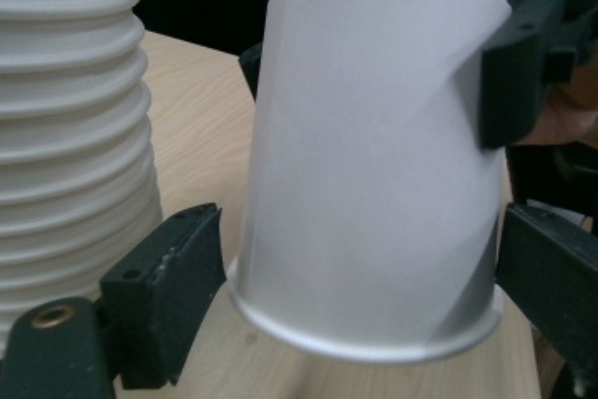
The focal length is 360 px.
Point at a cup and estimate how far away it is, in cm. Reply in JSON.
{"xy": [371, 183], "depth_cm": 7.9}
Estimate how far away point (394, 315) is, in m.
0.085
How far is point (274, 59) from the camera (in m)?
0.085
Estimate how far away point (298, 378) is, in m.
0.174
